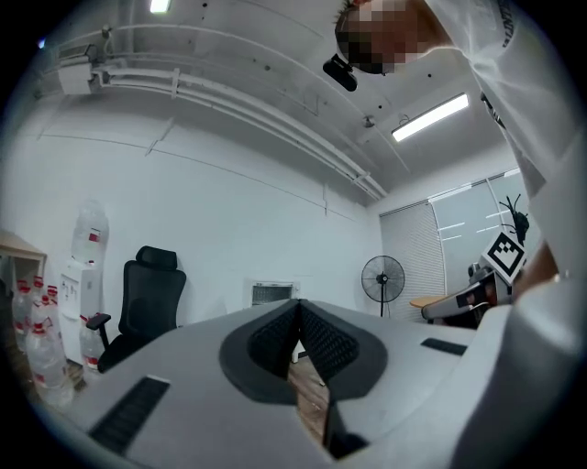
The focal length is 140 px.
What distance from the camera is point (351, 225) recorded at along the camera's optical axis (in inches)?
99.49

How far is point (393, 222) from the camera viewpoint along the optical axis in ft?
8.073

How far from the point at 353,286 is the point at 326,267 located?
74.9 cm

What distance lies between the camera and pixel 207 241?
1179 millimetres

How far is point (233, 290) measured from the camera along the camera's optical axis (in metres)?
1.210

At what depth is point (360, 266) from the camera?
2.424 meters

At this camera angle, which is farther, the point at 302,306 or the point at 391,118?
the point at 391,118

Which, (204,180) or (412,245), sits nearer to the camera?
(204,180)

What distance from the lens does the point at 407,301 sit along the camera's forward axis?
1.919m

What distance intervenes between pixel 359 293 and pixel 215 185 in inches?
107.18

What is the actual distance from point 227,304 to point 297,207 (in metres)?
1.440

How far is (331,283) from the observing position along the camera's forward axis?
1.926 metres

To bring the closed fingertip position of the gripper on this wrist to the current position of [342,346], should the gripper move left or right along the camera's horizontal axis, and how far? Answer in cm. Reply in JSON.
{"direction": "right", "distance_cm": 1.8}

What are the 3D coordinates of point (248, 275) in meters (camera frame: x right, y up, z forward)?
(-0.481, -0.434, 1.325)

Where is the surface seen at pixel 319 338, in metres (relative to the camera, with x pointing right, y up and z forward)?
(0.017, -0.074, 0.082)

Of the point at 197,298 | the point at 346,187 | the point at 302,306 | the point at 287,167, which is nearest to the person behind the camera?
the point at 302,306

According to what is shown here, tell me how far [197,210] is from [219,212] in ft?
0.717

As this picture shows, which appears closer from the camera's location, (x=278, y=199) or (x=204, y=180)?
(x=204, y=180)

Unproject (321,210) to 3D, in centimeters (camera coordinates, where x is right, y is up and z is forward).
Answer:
(40.9, 35.5, 214.3)

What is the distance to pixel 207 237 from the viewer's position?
1.185m

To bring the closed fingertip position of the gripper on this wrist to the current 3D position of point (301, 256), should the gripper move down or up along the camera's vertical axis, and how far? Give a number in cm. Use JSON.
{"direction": "down", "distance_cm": 24.5}

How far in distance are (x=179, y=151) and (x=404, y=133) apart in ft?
9.326

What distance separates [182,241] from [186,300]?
534mm

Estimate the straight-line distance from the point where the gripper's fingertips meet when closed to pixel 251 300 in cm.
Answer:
93.5

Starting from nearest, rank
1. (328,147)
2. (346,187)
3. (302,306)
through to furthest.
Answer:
(302,306)
(328,147)
(346,187)

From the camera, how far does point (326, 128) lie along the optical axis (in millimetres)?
2166

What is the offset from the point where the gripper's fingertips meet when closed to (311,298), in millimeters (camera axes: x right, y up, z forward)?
(196, -798, 1572)
